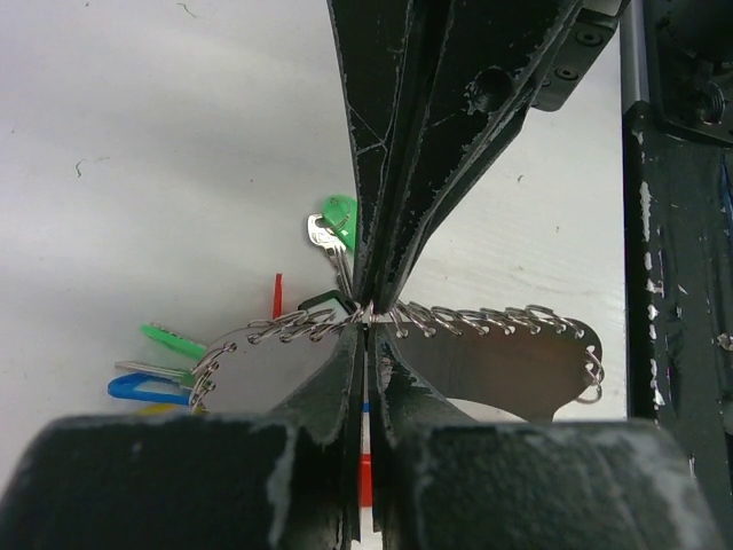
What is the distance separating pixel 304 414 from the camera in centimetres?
7.6

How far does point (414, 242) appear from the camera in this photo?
0.12 metres

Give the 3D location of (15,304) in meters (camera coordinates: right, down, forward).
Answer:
(-0.160, 0.013, 0.197)

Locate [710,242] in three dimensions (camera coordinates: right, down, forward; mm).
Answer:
(214, -20, 281)

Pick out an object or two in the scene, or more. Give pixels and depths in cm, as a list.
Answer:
- green tag (336, 218): 24.2 cm

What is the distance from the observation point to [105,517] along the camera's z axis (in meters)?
0.03

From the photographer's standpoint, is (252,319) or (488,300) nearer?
(252,319)

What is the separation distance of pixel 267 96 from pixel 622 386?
0.850 feet

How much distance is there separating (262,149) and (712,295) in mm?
279

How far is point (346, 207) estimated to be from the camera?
246 millimetres

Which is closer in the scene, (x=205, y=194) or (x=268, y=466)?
(x=268, y=466)

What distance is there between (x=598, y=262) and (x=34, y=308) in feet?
0.96

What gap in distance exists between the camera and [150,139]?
244mm

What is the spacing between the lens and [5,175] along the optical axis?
0.22 meters

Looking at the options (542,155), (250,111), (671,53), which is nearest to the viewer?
(250,111)

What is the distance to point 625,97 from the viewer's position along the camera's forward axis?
33.3cm

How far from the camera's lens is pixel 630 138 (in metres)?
0.31

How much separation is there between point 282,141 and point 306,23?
4.11 inches
